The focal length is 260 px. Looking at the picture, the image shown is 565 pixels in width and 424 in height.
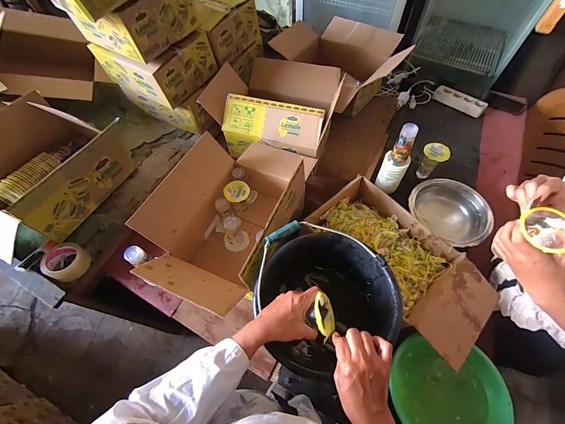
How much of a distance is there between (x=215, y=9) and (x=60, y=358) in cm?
161.9

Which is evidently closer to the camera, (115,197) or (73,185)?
(73,185)

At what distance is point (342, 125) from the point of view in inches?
40.18

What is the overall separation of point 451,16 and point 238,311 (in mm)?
1790

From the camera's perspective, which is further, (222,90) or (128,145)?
(128,145)

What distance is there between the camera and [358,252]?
57.6 cm

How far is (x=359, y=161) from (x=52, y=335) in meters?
1.599

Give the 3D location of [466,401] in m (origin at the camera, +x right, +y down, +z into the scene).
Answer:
(0.398, 0.410, 0.561)

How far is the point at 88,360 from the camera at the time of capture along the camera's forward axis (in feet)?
4.078

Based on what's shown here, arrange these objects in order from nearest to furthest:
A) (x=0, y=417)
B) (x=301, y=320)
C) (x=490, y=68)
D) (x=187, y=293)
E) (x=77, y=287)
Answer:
1. (x=301, y=320)
2. (x=187, y=293)
3. (x=77, y=287)
4. (x=0, y=417)
5. (x=490, y=68)

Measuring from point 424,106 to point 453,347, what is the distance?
92.5 centimetres

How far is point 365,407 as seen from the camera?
1.176 feet

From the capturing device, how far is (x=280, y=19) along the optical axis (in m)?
1.771

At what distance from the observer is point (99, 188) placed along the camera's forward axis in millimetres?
808

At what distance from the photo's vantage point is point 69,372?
1.207 m

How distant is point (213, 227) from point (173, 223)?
14.9cm

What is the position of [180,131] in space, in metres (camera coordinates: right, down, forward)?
(-0.395, -0.312, 1.005)

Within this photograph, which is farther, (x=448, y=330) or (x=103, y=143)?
(x=103, y=143)

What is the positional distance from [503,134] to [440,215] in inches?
16.98

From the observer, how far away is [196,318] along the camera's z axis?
68.4cm

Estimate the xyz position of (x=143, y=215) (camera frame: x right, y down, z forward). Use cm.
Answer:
(-33.2, 0.8, 61.8)

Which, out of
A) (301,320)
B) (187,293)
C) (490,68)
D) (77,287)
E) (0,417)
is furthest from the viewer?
(490,68)

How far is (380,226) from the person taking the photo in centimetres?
72.3
